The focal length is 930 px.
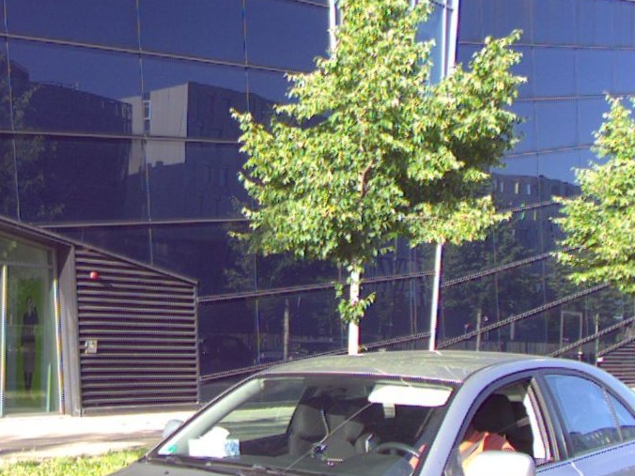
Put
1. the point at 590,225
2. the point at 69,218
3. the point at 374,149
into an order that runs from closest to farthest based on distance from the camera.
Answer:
the point at 374,149
the point at 69,218
the point at 590,225

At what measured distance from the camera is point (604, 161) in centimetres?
2118

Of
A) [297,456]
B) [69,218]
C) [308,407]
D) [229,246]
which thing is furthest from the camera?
[229,246]

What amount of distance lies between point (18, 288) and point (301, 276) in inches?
225

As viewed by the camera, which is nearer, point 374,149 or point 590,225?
point 374,149

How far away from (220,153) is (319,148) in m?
4.54

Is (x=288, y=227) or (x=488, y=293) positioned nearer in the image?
(x=288, y=227)

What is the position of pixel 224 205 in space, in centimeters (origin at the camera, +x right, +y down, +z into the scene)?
(-165, -57, 1694)

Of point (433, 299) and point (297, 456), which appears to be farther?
point (433, 299)

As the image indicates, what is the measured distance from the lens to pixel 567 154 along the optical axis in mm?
28808

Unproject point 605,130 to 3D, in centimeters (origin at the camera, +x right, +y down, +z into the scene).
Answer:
(564, -203, 2142)

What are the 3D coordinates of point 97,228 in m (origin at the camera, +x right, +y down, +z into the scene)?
(-3.44, -0.18, 14.51)

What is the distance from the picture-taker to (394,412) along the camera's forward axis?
5.18 metres

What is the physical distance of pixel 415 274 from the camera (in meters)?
22.2

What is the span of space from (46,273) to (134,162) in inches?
91.4

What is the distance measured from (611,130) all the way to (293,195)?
10.3m

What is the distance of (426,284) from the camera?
22.4 m

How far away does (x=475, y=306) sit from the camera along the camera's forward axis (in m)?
24.4

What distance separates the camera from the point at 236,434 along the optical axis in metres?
4.34

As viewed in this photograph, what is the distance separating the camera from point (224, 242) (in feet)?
55.5

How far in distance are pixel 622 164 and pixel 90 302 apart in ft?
36.9

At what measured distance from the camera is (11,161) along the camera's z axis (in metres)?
13.3

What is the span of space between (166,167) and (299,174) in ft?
14.5
